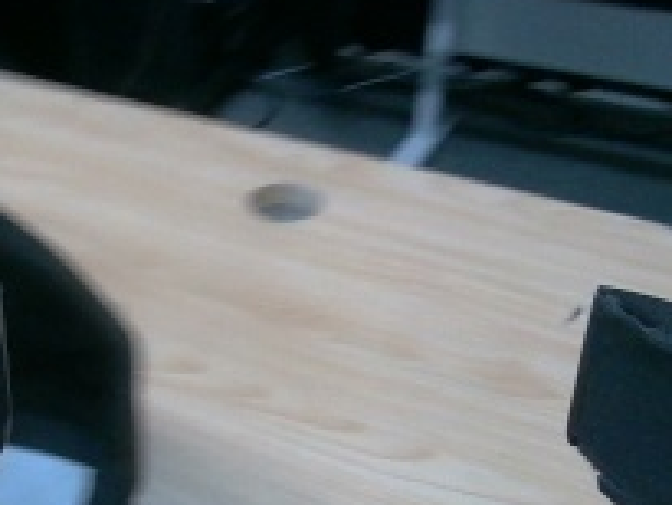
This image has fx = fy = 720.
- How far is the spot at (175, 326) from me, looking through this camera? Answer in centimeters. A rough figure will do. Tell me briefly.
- Approximately 38 centimetres.
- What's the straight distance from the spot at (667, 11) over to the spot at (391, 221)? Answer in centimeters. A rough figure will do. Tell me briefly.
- Around 137 centimetres, point to point.
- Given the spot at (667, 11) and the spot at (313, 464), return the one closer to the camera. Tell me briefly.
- That's the spot at (313, 464).
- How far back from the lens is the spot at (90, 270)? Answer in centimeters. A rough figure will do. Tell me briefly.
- That's 41 centimetres.
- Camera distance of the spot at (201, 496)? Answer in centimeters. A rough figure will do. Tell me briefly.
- Roughly 29 centimetres from the viewpoint.
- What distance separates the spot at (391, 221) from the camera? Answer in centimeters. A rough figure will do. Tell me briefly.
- It's about 48 centimetres away.
